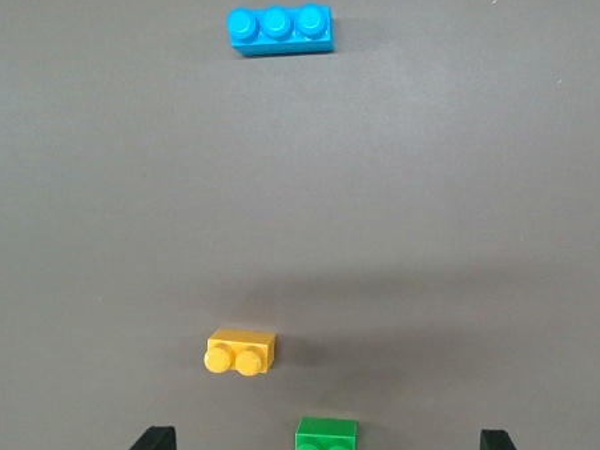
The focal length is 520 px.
- What's the depth of the yellow block in this frame? Measure in centimeters. Roughly is fine. Tell me briefly.
- Maybe 52 cm.
- What's the depth of the small green brick seen at [322, 440] in this frame? Measure in centimeters. Roughly is fine. Tell me briefly.
- Maybe 53 cm.
- What's the depth of the blue three-stud brick seen at [274, 31] in this frame? Measure in centimeters. Roughly is fine. Tell me briefly.
- Maybe 46 cm.
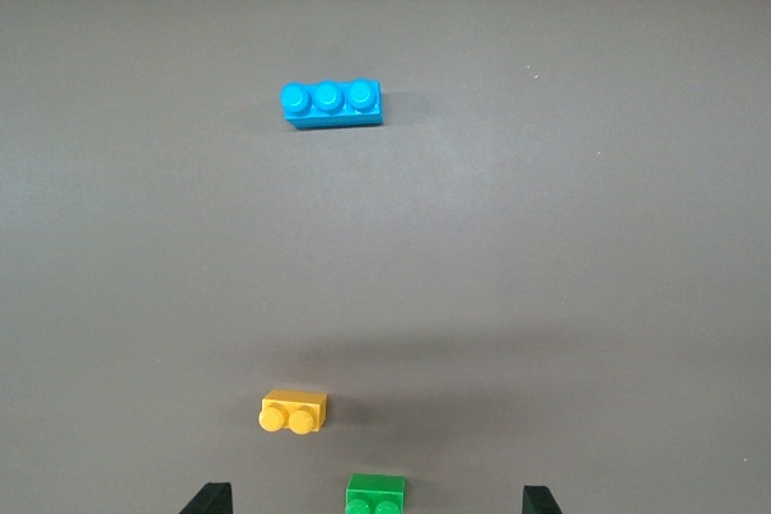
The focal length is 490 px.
- What's the depth of the yellow block in this frame? Measure in centimeters. Roughly is fine. Tell me briefly.
- Maybe 52 cm.
- What's the depth of the blue three-stud brick seen at [326, 104] in this frame? Measure in centimeters. Roughly is fine. Tell me briefly.
- Maybe 46 cm.
- What's the depth of the small green brick seen at [372, 495] in this frame? Measure in centimeters. Roughly is fine. Tell me briefly.
- Maybe 53 cm.
